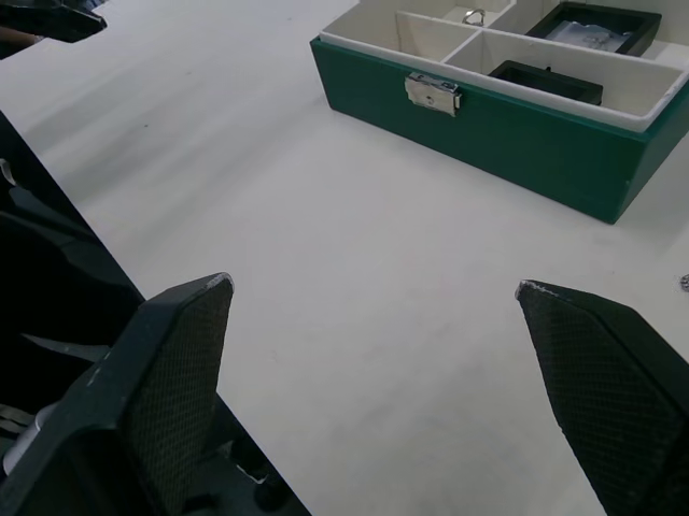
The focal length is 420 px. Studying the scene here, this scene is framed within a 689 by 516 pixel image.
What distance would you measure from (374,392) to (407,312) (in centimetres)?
4.5

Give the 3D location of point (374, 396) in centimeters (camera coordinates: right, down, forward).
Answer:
(1.4, 6.6, 19.9)

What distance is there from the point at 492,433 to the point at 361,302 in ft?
0.299

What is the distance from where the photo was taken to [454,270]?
227 mm

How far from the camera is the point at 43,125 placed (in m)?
0.460

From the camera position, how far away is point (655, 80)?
0.744ft

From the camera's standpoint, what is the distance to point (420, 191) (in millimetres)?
265

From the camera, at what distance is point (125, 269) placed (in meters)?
0.297

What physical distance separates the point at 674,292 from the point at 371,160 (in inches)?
7.37

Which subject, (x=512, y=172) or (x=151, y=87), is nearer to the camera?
(x=512, y=172)

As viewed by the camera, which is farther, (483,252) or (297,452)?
(483,252)

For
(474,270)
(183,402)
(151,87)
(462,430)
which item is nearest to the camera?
(183,402)

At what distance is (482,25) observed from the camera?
1.118ft

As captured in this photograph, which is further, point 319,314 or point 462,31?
point 462,31

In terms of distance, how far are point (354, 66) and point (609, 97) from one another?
16.0cm

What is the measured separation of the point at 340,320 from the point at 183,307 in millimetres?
157

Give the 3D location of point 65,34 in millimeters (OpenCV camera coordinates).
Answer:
(-216, -173, 321)

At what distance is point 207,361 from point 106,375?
25mm

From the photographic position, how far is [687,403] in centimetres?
5.8

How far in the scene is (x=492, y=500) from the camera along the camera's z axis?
0.527ft

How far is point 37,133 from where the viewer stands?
45.3 cm

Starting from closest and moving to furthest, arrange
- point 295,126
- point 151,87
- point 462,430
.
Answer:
point 462,430, point 295,126, point 151,87

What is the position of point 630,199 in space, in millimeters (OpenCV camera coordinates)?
(146, -30, 212)
